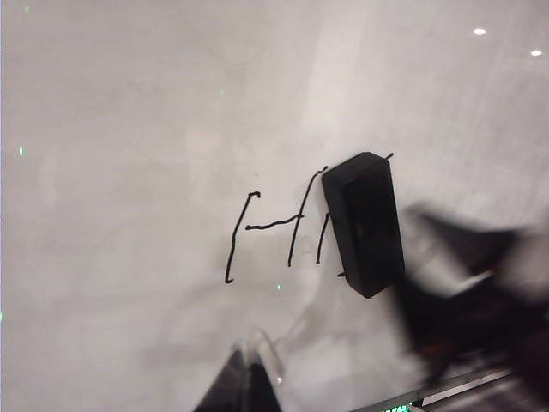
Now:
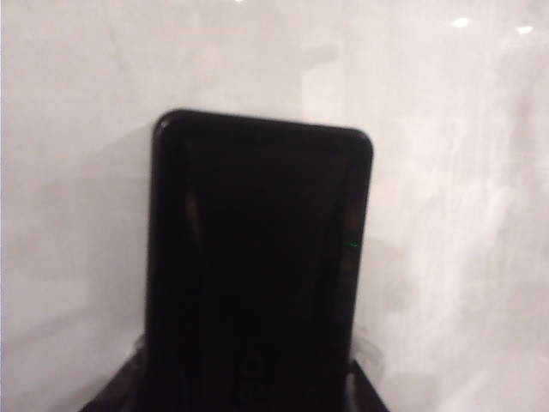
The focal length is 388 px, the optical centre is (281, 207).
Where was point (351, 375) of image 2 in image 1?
on the gripper
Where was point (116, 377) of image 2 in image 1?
on the gripper
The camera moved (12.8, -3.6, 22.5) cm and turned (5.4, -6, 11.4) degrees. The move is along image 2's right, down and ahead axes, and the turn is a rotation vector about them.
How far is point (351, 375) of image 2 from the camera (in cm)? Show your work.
In image 1: it moves with the camera, so can't triangulate
Estimated depth ~ 9.1 cm
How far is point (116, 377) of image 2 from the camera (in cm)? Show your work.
In image 1: it moves with the camera, so can't triangulate
Estimated depth ~ 8.2 cm
